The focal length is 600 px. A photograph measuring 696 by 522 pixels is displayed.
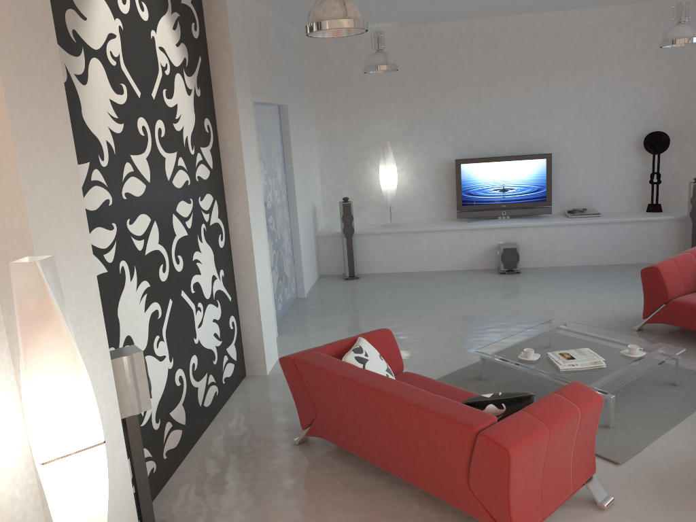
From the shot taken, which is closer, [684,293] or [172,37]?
[172,37]

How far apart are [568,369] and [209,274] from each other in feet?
9.24

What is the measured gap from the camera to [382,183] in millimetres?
8929

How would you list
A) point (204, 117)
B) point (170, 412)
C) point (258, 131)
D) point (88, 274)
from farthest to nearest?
point (258, 131)
point (204, 117)
point (170, 412)
point (88, 274)

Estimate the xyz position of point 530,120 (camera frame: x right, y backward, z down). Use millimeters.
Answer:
(2647, -8743, -2036)

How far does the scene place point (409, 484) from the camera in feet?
12.1

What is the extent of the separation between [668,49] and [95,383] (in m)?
8.56

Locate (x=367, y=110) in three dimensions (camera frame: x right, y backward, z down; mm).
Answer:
(290, -9038, -2257)

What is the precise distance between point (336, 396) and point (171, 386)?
1170 millimetres

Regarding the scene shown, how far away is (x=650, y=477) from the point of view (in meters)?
3.58

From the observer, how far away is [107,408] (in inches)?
114

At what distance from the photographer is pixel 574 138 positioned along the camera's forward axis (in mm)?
8715

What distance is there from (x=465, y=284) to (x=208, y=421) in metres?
4.39

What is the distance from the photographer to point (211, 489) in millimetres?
3793

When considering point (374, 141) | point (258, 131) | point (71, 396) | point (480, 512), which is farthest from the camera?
point (374, 141)

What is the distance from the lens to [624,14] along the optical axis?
8.26 m

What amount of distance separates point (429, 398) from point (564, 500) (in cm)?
94

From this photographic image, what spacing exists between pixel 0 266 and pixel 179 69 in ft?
7.78

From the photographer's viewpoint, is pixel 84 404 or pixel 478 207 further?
pixel 478 207

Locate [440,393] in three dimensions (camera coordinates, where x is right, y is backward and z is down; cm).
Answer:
(61, -398, 88)

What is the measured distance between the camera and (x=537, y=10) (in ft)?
26.9

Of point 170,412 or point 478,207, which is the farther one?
point 478,207

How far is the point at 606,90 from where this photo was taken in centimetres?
851
